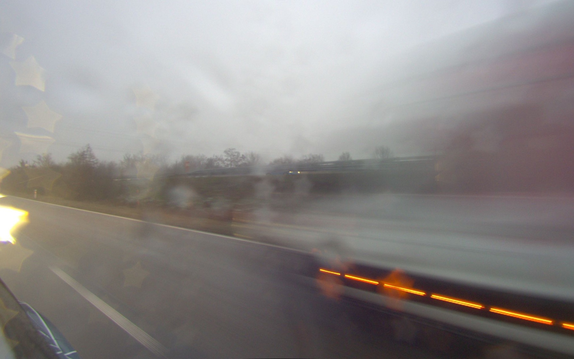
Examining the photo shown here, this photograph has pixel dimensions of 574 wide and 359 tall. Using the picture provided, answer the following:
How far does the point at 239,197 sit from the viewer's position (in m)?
24.4

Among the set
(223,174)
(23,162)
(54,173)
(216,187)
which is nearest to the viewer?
(216,187)

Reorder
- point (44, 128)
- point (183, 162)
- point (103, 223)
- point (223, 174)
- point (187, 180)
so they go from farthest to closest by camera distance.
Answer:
point (183, 162) → point (187, 180) → point (223, 174) → point (103, 223) → point (44, 128)

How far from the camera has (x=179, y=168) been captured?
36.5 m

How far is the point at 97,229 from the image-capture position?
9.90 metres

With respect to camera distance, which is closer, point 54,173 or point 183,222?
point 183,222

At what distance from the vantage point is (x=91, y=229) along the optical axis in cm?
992

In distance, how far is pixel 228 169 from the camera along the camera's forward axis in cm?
2968

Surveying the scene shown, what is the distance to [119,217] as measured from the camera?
13568 millimetres

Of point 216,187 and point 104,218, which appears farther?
point 216,187

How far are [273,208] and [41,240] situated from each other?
45.9ft

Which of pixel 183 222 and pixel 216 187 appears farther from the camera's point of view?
pixel 216 187

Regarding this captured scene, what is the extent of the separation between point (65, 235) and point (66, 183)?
37.3 m

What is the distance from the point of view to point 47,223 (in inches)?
463

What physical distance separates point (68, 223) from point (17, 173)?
78.6 meters

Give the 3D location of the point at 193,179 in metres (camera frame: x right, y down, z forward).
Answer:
(-9.90, 0.08, 33.06)

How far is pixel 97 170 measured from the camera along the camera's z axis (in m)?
41.9

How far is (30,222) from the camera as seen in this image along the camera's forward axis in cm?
1226

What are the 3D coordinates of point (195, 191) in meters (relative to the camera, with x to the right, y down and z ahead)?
(-8.67, 1.20, 29.72)

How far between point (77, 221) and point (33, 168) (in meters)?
77.8

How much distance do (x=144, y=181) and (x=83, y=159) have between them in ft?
57.6

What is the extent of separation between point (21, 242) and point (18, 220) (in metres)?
6.82

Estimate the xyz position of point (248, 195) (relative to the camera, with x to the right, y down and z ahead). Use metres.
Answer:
(-2.71, 1.35, 23.96)
